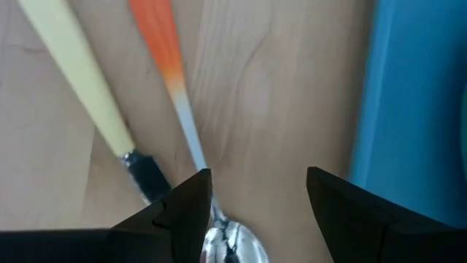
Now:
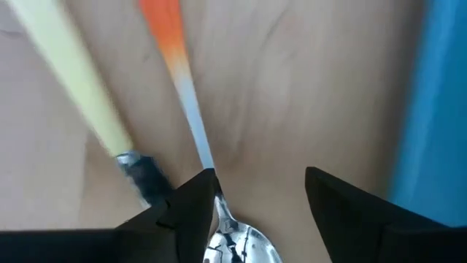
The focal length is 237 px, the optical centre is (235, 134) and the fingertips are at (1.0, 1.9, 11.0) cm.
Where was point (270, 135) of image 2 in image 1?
[253, 141]
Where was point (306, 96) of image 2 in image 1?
[281, 109]
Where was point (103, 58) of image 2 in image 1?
[110, 71]
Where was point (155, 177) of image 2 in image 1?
[154, 175]
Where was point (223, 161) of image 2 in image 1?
[214, 163]
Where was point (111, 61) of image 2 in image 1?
[116, 73]
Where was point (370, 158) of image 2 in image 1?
[333, 159]
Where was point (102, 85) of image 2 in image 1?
[110, 96]
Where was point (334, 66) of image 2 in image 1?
[303, 85]
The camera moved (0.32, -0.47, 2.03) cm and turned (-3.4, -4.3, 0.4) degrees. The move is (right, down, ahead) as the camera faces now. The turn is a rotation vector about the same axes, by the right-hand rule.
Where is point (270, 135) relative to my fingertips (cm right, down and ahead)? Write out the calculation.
In image 1: (253, 141)
Lens distortion: small
With the camera's turn undone = (253, 141) rotated by (3.4, 4.3, -0.4) degrees = (271, 127)
Disparity in y = 127 − 135 = -8 px, too small to triangulate
Estimated depth ≈ 11.1 cm
Right of the camera = (x − centre x) × depth / focal length = (270 − 235) × 11.1 / 237 = 1.6 cm
Down from the camera = (y − centre y) × depth / focal length = (135 − 134) × 11.1 / 237 = 0.0 cm
From the fingertips = (right, down, depth) − fingertips = (1.6, 0.0, 11.1) − (1.0, 1.9, 11.0) = (0.6, -1.9, 0.1) cm
Between the fingers? maybe
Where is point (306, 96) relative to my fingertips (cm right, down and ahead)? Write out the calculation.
In image 1: (281, 109)
Lens distortion: small
With the camera's turn undone = (281, 109) rotated by (3.4, 4.3, -0.4) degrees = (300, 94)
Disparity in x = 300 − 306 = -6 px, too small to triangulate
Estimated depth ≈ 11.1 cm
Right of the camera = (x − centre x) × depth / focal length = (306 − 235) × 11.1 / 237 = 3.3 cm
Down from the camera = (y − centre y) × depth / focal length = (96 − 134) × 11.1 / 237 = -1.8 cm
From the fingertips = (right, down, depth) − fingertips = (3.3, -1.8, 11.1) − (1.0, 1.9, 11.0) = (2.3, -3.7, 0.1) cm
Between the fingers? no
